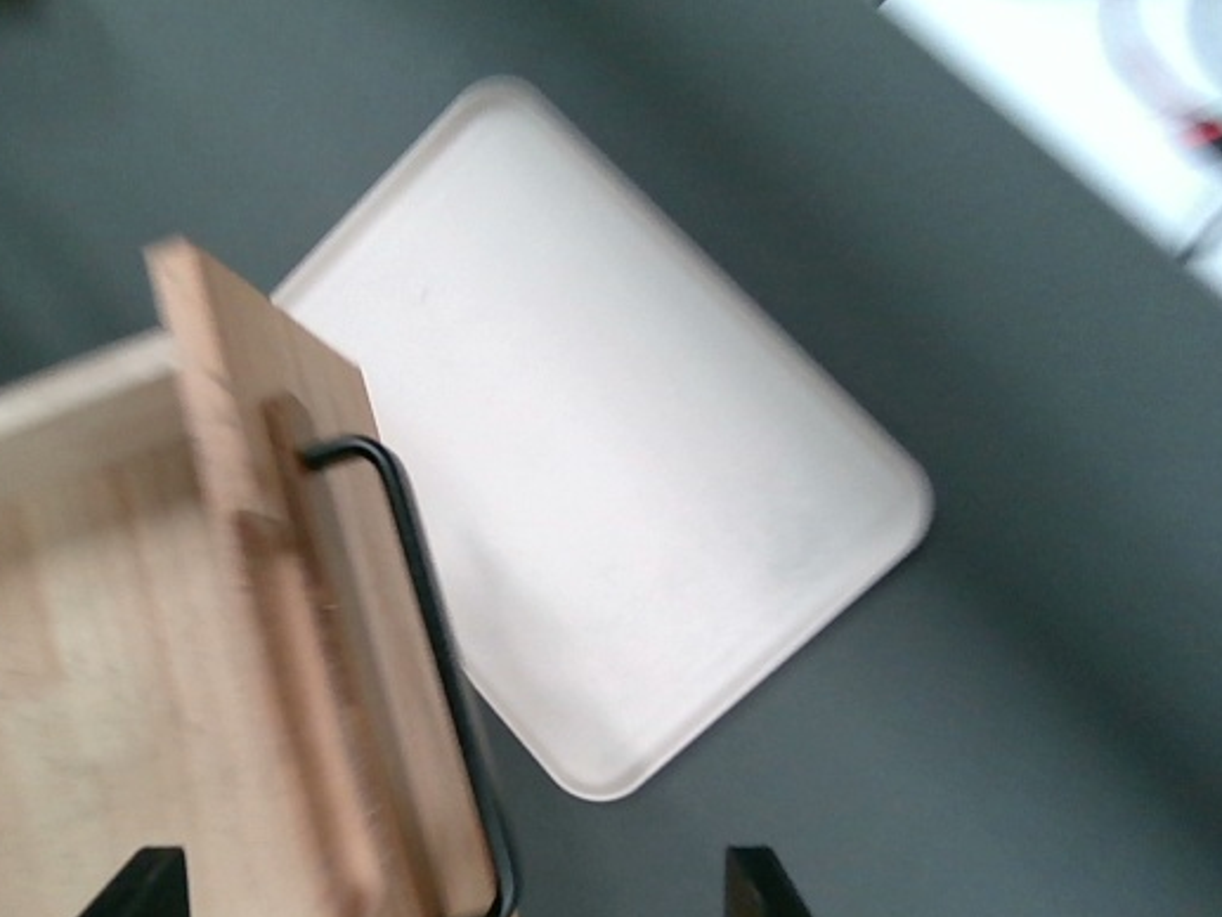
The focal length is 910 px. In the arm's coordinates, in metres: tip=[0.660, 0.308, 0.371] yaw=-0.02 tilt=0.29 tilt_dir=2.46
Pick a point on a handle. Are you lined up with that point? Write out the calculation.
Handle: pixel (455, 684)
Where the gripper would land: (647, 667)
Offset right in the picture ≈ -0.029 m
Offset up in the picture ≈ 0.020 m
Picture right, in the arm's axes = (cos(yaw), sin(yaw)) = (cos(-0.02), sin(-0.02)) = (1.000, -0.020)
Picture up, in the arm's axes = (-sin(yaw), cos(yaw)) = (0.020, 1.000)
Move = offset right * picture right + offset up * picture up = -0.029 * (1.000, -0.020) + 0.020 * (0.020, 1.000) = (-0.029, 0.021) m
New position = tip + move = (0.660, 0.308) + (-0.029, 0.021) = (0.631, 0.329) m
Length of the move = sqrt((-0.029)^2 + 0.021^2) = 0.036 m
Lined up (within 0.02 m)? 0.036 >= 0.02, so no
